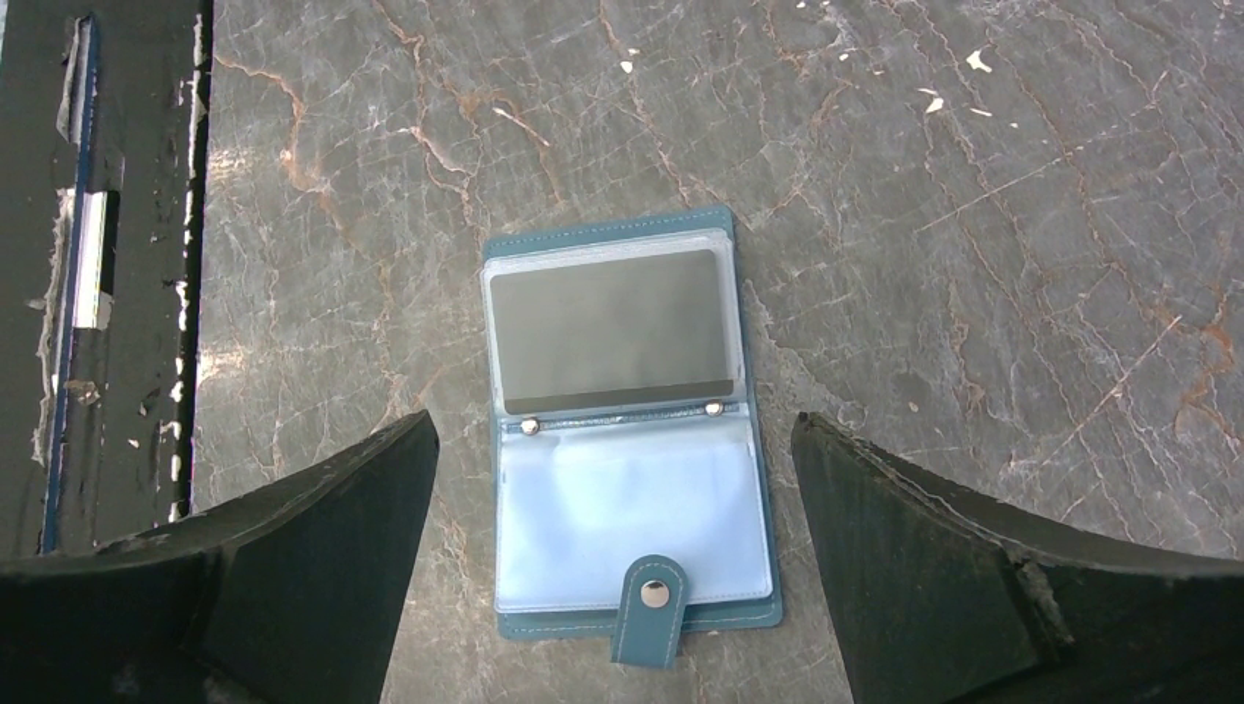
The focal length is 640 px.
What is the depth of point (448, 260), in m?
0.274
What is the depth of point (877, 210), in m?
0.248
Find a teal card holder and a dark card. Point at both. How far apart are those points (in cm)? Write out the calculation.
Teal card holder: pixel (631, 442), depth ≈ 23.6 cm
Dark card: pixel (609, 330), depth ≈ 23.5 cm
Offset across the image ≈ 4.2 cm
Depth offset = 23.6 - 23.5 = 0.1 cm
Straight-line distance = √(offset across the image² + depth offset²) = √(4.2² + 0.1²) = 4.2 cm
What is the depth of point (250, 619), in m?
0.075
